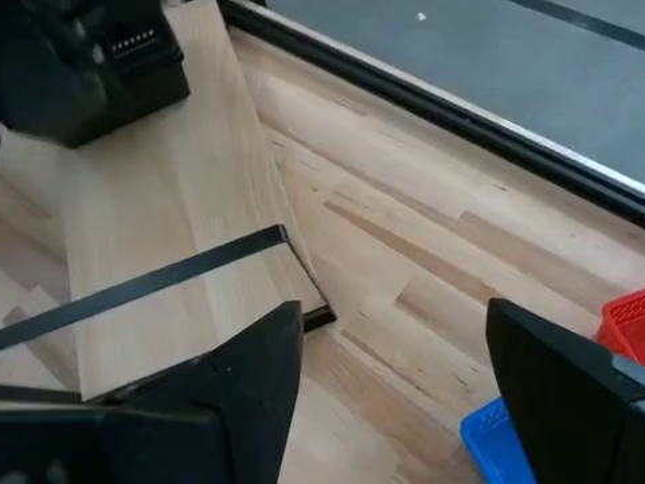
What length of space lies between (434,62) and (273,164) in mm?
1432

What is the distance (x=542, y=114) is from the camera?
4.787ft

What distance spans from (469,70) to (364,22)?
19.10 inches

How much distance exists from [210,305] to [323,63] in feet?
0.998

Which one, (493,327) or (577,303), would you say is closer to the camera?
(493,327)

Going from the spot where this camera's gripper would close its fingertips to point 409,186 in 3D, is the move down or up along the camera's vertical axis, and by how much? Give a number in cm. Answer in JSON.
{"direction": "up", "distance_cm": 7.3}

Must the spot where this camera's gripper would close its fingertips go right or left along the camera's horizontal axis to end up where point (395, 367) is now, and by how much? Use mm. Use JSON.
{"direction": "right", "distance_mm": 41}

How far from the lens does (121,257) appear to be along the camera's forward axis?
389mm

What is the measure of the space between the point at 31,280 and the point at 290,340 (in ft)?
1.490

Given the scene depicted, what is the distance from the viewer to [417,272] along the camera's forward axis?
0.385 metres

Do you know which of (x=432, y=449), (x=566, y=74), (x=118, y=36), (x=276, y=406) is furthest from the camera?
(x=566, y=74)

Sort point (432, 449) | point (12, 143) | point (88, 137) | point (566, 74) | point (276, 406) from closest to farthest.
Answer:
point (276, 406), point (432, 449), point (88, 137), point (12, 143), point (566, 74)

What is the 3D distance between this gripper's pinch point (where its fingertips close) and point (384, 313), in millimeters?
273

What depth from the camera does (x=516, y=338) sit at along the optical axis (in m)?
0.087

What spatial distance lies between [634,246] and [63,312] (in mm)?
427

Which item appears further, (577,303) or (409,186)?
(409,186)

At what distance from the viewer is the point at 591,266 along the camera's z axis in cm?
36.1

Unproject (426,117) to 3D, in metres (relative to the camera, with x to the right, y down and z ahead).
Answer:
(0.110, -0.130, 0.449)

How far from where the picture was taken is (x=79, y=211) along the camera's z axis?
41.6cm

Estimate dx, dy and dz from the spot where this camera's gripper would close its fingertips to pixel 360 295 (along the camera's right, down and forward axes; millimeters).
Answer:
(15, 28, 278)

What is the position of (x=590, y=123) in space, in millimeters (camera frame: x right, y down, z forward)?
(926, -412, 1423)

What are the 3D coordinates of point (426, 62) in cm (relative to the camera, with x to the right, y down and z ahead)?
(39.6, -67.9, 161.8)

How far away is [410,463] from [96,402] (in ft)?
0.804

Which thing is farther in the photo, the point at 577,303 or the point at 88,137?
the point at 88,137

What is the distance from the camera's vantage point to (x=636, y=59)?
4.954 ft

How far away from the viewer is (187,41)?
490 millimetres

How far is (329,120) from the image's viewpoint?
1.540 feet
